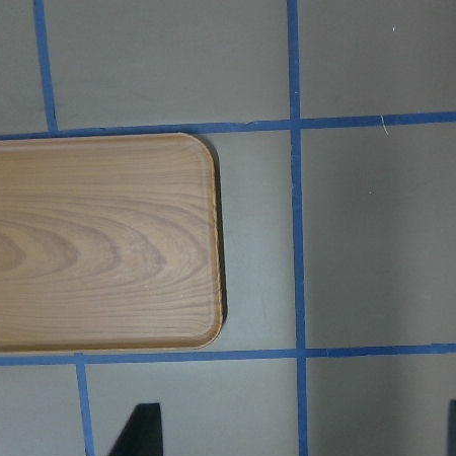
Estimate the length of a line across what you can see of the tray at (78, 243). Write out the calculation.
Actual size ~ 22.5 cm
Edge pixels: (77, 137), (81, 348)
Apparent size = sqrt((81 - 77)**2 + (348 - 137)**2) = 211 px
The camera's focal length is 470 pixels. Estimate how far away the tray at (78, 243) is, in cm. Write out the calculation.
Distance = focal length * actual size / apparent size = 470 * 22.5 / 211 = 50.1 cm
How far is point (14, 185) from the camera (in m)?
0.481
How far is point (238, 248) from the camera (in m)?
0.488
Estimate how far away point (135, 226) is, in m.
0.485
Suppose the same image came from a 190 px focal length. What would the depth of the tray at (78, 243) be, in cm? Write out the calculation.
Distance = focal length * actual size / apparent size = 190 * 22.5 / 211 = 20.3 cm
